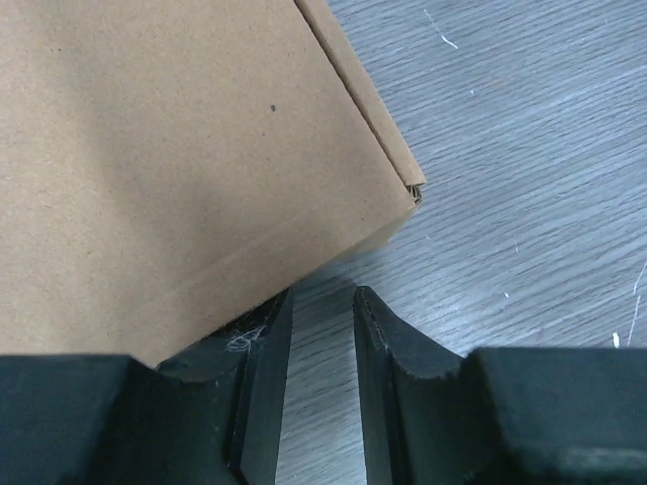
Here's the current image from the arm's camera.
**Question:** how about the box near [173, 152], is it farther than 30 cm from the camera
**Answer:** No.

**Question:** Give me the direct distance from the point at [462, 76] to the box near [173, 152]. Use cm.
**Answer:** About 12 cm.

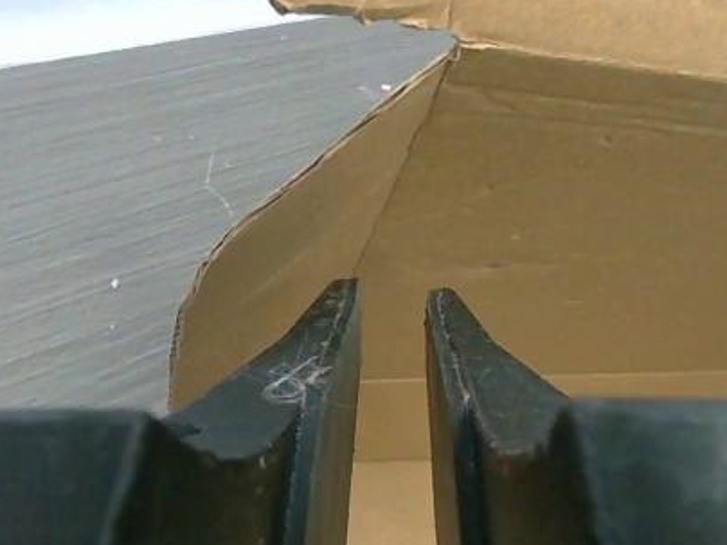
**Question:** how about the point at [17, 135], is it farther than 18 cm from the camera
**Answer:** Yes.

**Question:** Give me the direct distance from the point at [506, 243] to the point at [393, 542]. Use cm.
**Answer:** About 18 cm.

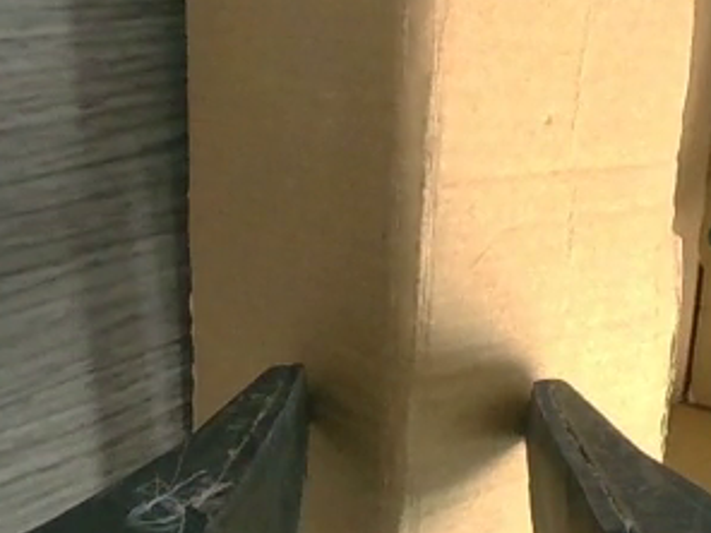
**Question:** how about the point at [428, 75], is it farther than 20 cm from the camera
**Answer:** No.

**Question:** Give me the direct distance from the point at [104, 30] to the folded-over wall near [445, 126]. Use cm.
**Answer:** About 7 cm.

